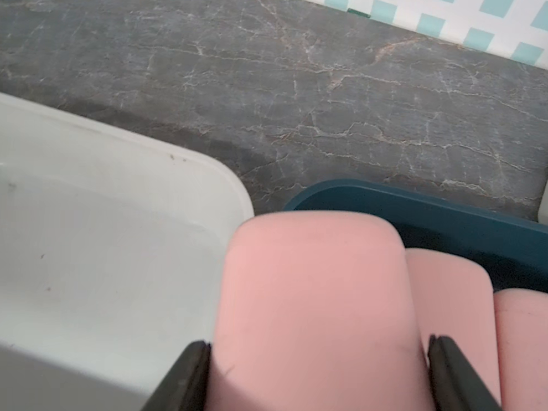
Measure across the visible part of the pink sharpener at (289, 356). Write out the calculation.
True size ≈ 5.0 cm
Endpoints: (211, 356), (424, 356)
Size in the image = 424 − 211 = 213 px
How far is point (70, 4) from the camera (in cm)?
38.5
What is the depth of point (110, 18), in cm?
38.0
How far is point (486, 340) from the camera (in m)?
0.18
